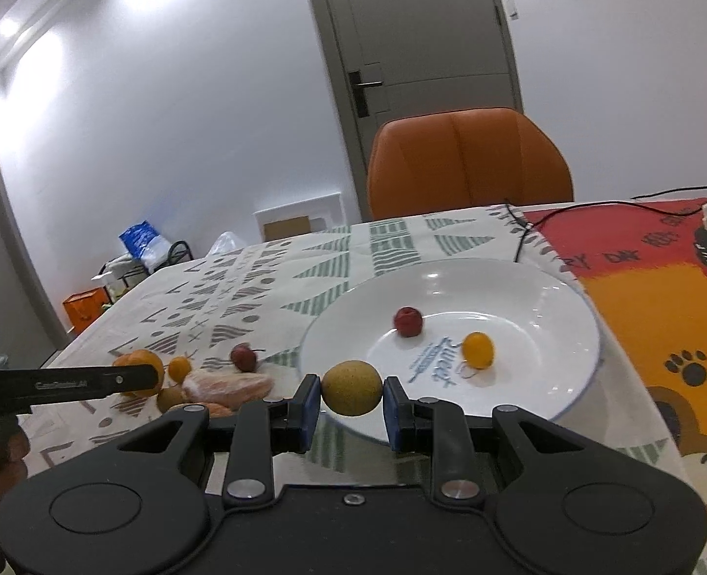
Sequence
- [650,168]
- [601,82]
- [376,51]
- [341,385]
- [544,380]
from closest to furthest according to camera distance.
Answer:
[341,385]
[544,380]
[650,168]
[601,82]
[376,51]

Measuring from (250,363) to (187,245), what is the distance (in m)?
1.84

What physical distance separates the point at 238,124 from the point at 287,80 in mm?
327

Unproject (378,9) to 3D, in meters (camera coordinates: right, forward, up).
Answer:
(0.112, 1.317, 1.279)

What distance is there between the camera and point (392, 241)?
0.48 metres

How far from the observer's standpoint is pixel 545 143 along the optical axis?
0.70m

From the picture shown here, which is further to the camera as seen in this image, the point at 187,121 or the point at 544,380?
the point at 187,121

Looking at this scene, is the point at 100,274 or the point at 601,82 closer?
the point at 601,82

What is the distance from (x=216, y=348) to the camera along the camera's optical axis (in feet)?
1.13

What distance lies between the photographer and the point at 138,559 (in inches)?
1.32

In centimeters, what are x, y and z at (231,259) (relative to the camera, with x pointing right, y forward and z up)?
(-20.4, 58.5, 4.7)

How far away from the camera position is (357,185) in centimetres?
172.0

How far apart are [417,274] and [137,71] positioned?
2.07 metres

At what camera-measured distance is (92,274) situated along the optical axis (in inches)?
81.41

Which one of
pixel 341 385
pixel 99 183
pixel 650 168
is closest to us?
pixel 341 385

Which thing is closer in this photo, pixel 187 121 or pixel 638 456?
pixel 638 456

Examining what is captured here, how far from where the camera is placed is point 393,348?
0.28 m

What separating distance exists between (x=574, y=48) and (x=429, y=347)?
3.981ft

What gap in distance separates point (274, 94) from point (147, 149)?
79.0 cm

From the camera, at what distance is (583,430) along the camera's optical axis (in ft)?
0.56

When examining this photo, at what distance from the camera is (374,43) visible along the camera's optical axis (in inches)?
55.10

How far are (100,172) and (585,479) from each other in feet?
7.99

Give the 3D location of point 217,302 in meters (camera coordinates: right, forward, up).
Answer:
(-0.173, 0.444, -0.018)
